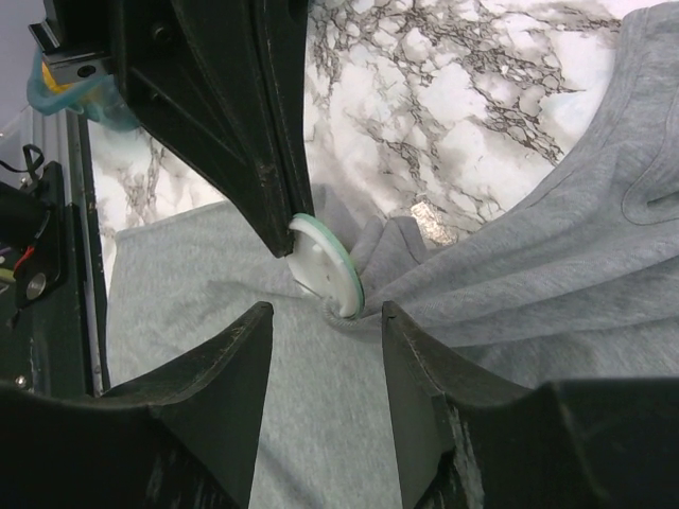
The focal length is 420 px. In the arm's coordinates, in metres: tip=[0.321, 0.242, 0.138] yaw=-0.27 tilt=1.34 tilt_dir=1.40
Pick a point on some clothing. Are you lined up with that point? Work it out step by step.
Clothing: pixel (562, 291)
Where the gripper would land if lowered vertically: (328, 314)
Gap right in the image ≈ 0.085 m
Gap up in the image ≈ 0.019 m
Image right, in the arm's axes = (cos(yaw), sin(yaw)) = (cos(-0.27), sin(-0.27)) = (0.964, -0.267)
Image up, in the arm's axes = (-sin(yaw), cos(yaw)) = (0.267, 0.964)
Move = gap right · image right + gap up · image up = 0.085 · (0.964, -0.267) + 0.019 · (0.267, 0.964) = (0.087, -0.004) m
Goal = tip + move = (0.321, 0.242) + (0.087, -0.004) = (0.408, 0.238) m
Length of the move = √(0.087² + (-0.004)²) = 0.087 m
Lined up (within 0.02 m)? 0.087 ≥ 0.02, so no
